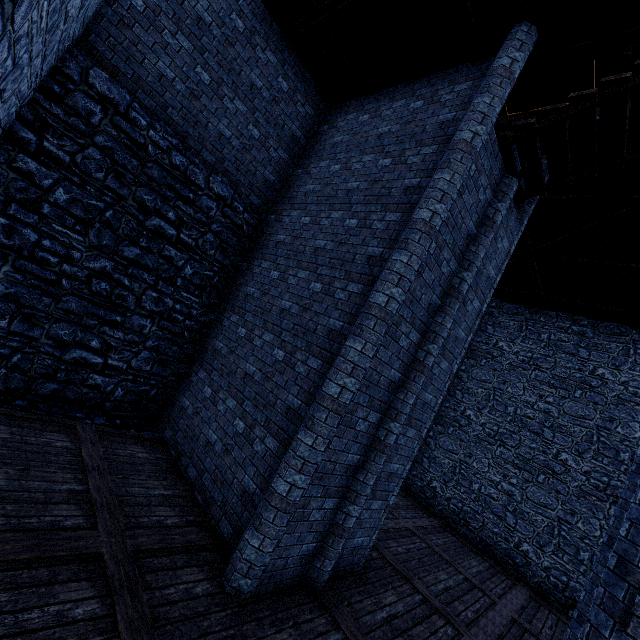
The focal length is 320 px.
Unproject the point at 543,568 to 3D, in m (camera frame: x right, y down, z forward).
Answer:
(7.51, 8.35, 10.76)

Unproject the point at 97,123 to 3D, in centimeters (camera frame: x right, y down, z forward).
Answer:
(-397, -351, 571)

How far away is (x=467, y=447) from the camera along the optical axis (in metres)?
13.6

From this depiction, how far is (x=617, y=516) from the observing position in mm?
6219

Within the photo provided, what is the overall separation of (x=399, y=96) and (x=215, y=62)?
4.18m

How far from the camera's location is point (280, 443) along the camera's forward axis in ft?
17.1

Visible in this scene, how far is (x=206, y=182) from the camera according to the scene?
7.38m

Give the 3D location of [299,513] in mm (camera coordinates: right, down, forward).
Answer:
(-294, 2775, 4590)

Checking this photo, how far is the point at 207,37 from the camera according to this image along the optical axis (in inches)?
270

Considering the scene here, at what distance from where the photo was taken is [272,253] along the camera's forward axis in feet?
25.7

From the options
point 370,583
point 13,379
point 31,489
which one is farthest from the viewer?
point 370,583

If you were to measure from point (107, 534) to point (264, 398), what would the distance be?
278 centimetres

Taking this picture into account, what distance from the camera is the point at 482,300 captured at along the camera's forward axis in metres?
6.87

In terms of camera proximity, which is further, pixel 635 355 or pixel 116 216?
pixel 635 355

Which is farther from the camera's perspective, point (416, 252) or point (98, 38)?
point (98, 38)

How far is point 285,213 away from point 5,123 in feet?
16.9

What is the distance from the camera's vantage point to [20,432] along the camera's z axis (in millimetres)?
5062

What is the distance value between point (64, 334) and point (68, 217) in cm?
215

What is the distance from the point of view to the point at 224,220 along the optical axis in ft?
25.6

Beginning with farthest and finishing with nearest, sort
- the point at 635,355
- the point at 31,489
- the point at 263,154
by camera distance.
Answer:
1. the point at 635,355
2. the point at 263,154
3. the point at 31,489

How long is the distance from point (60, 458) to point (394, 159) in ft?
25.9

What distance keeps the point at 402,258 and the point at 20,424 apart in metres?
6.71

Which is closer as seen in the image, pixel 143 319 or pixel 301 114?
pixel 143 319
